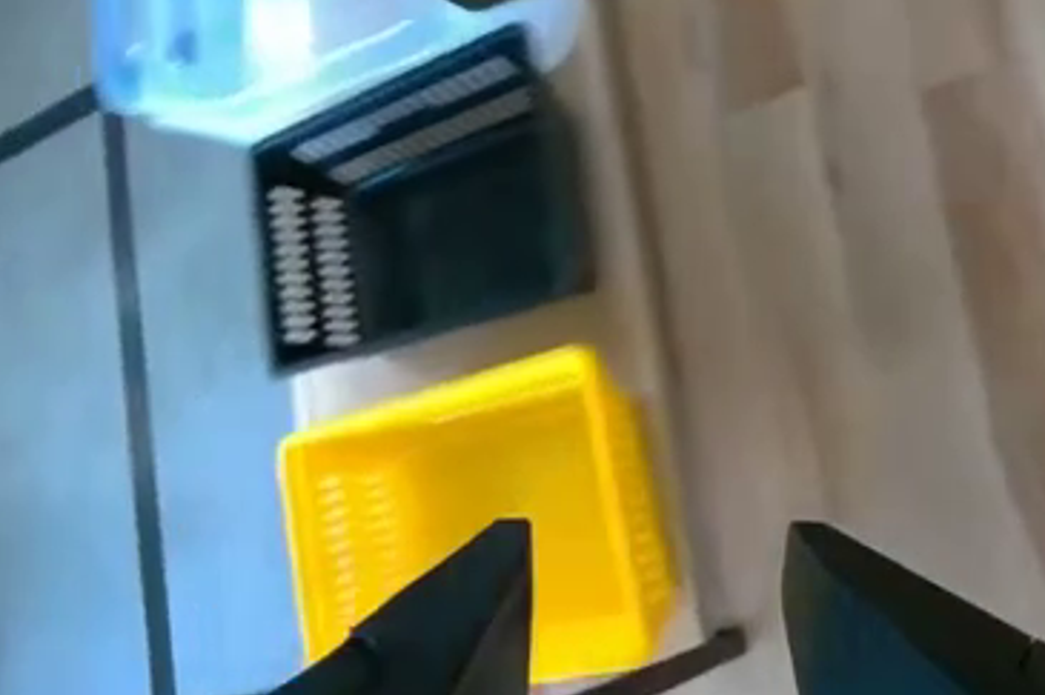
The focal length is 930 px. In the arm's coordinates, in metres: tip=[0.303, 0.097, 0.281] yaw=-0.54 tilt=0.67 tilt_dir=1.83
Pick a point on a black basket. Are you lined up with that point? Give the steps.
Black basket: pixel (422, 221)
Going straight down, the gripper lands at: (993, 518)
Offset right in the image ≈ -0.270 m
Offset up in the image ≈ 0.154 m
Image right, in the arm's axes = (cos(yaw), sin(yaw)) = (cos(-0.54), sin(-0.54)) = (0.858, -0.514)
Image up, in the arm's axes = (-sin(yaw), cos(yaw)) = (0.514, 0.858)
Move = offset right * image right + offset up * image up = -0.270 * (0.858, -0.514) + 0.154 * (0.514, 0.858) = (-0.153, 0.271) m
New position = tip + move = (0.303, 0.097) + (-0.153, 0.271) = (0.150, 0.368) m
Length of the move = sqrt((-0.153)^2 + 0.271^2) = 0.311 m
Lined up (within 0.02 m)? 0.311 >= 0.02, so no
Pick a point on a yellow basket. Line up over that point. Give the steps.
Yellow basket: pixel (505, 444)
Going straight down, the gripper lands at: (993, 518)
Offset right in the image ≈ -0.208 m
Offset up in the image ≈ 0.034 m
Image right, in the arm's axes = (cos(yaw), sin(yaw)) = (cos(-0.54), sin(-0.54)) = (0.858, -0.514)
Image up, in the arm's axes = (-sin(yaw), cos(yaw)) = (0.514, 0.858)
Move = offset right * image right + offset up * image up = -0.208 * (0.858, -0.514) + 0.034 * (0.514, 0.858) = (-0.161, 0.136) m
New position = tip + move = (0.303, 0.097) + (-0.161, 0.136) = (0.142, 0.233) m
Length of the move = sqrt((-0.161)^2 + 0.136^2) = 0.211 m
Lined up before the move (within 0.02 m)? 0.211 >= 0.02, so no
